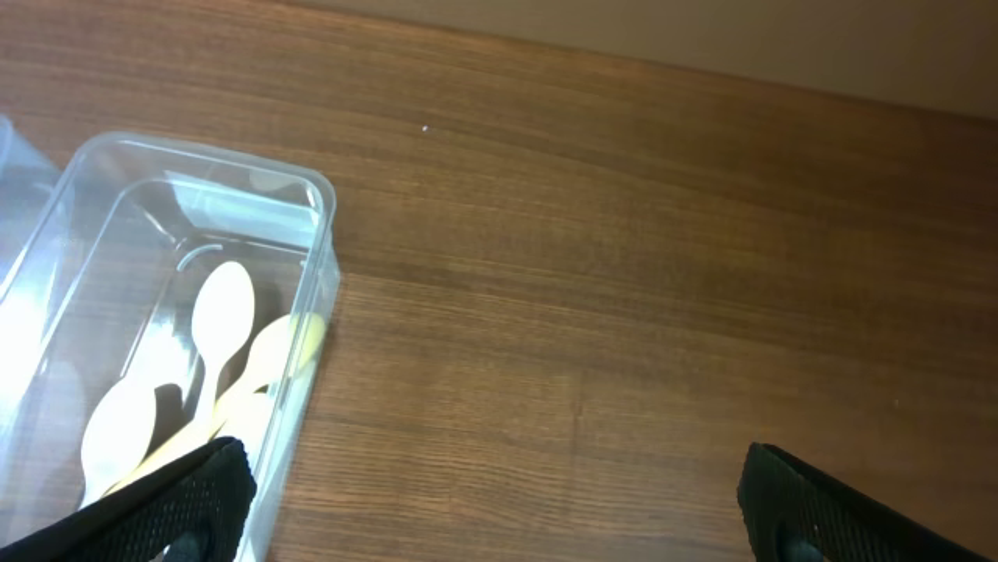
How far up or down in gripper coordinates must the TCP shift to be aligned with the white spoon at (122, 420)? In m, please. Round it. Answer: 0.12 meters down
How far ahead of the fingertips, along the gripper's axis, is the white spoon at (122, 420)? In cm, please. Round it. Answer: 15 centimeters
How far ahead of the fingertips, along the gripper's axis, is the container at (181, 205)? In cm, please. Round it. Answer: 23 centimeters
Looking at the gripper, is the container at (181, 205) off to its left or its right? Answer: left
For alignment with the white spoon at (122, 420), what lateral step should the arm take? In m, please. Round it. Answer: 0.21 meters left
